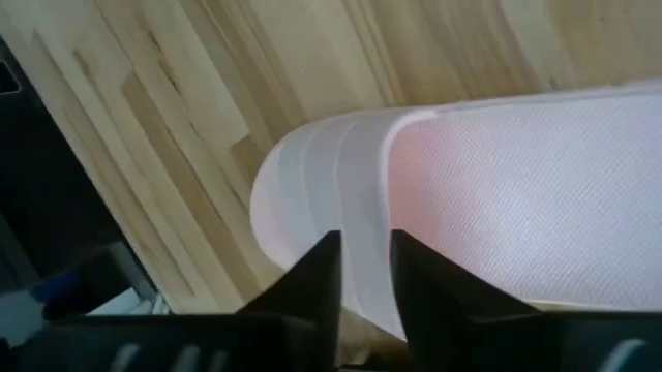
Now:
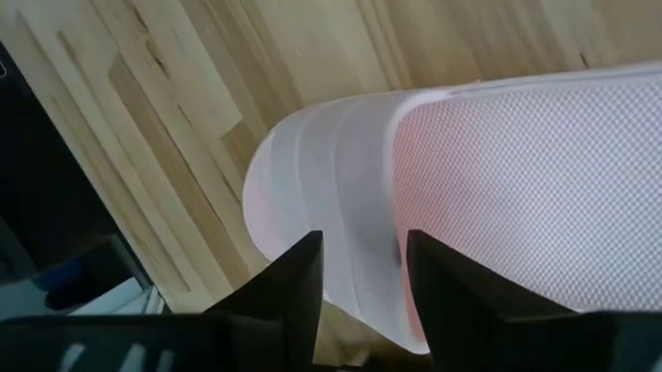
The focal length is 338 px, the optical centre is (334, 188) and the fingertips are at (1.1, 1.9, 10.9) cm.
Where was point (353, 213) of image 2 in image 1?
[354, 218]
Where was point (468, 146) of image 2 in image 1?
[455, 157]
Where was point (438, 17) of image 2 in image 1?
[426, 42]
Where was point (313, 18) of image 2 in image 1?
[316, 41]
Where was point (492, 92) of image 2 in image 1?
[475, 110]
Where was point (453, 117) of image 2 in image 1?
[441, 133]
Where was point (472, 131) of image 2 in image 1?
[458, 144]
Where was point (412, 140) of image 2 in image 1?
[405, 153]
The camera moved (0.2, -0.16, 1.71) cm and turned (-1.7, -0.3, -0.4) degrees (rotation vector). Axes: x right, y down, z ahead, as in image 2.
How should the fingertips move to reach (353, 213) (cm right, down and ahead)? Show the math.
Same point in image 1: (354, 218)
Lens distortion: small
With the camera's turn undone = (354, 218) rotated by (1.7, 0.3, 0.4) degrees = (356, 208)
Parallax in y = 208 - 213 = -5 px, too small to triangulate
Estimated depth ~ 14.1 cm
Right of the camera = (x - centre x) * depth / focal length = (353 - 334) * 14.1 / 338 = 0.8 cm
Down from the camera = (y - centre y) * depth / focal length = (213 - 188) * 14.1 / 338 = 1.0 cm
From the fingertips = (right, down, depth) - fingertips = (0.8, 1.0, 14.1) - (1.1, 1.9, 10.9) = (-0.3, -0.9, 3.2) cm
Between the fingers? no
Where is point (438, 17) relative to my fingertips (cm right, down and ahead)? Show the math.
Same point in image 1: (426, 42)
Lens distortion: small, but the shift is too small to rely on once the turn is undone
Estimated depth ~ 13.8 cm
Right of the camera = (x - centre x) * depth / focal length = (438 - 334) * 13.8 / 338 = 4.2 cm
Down from the camera = (y - centre y) * depth / focal length = (17 - 188) * 13.8 / 338 = -7.0 cm
From the fingertips = (right, down, depth) - fingertips = (4.2, -7.0, 13.8) - (1.1, 1.9, 10.9) = (3.1, -8.9, 2.9) cm
Between the fingers? no
